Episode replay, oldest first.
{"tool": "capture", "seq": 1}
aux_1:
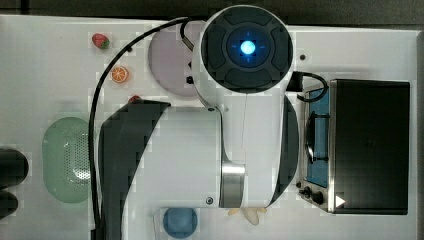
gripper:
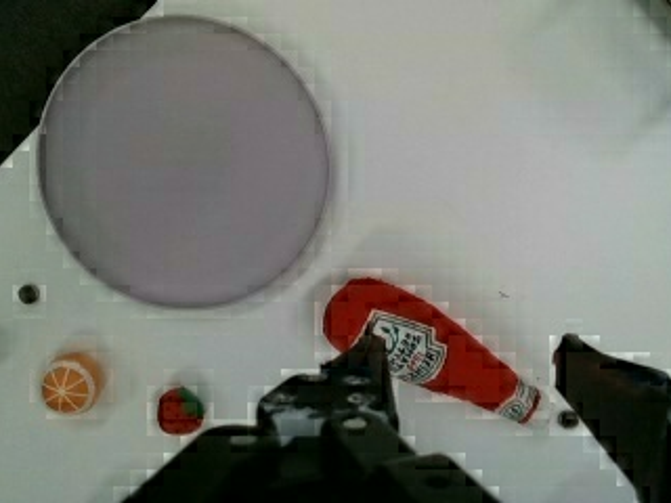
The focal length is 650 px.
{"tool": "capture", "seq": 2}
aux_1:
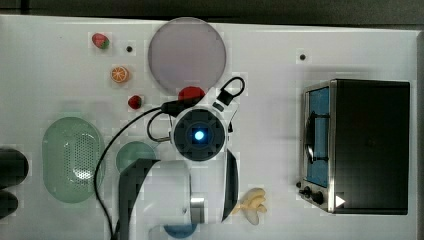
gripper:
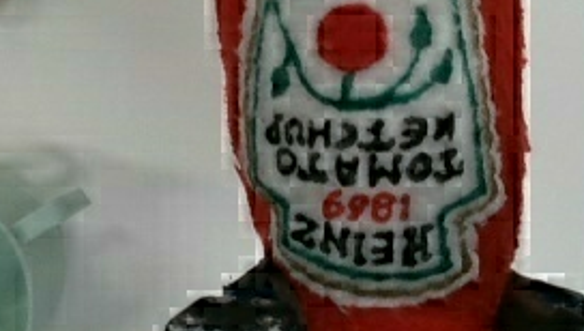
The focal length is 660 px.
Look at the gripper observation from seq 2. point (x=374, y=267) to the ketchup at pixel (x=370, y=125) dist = 0.029 metres
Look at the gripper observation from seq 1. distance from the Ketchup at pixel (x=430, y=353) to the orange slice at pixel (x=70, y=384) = 0.297 metres
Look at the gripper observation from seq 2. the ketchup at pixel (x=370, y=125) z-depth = 0.127 metres
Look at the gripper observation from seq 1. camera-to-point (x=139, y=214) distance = 0.542 metres
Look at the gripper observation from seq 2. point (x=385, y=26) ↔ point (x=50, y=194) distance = 0.289 metres
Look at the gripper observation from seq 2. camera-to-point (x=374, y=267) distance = 0.135 metres
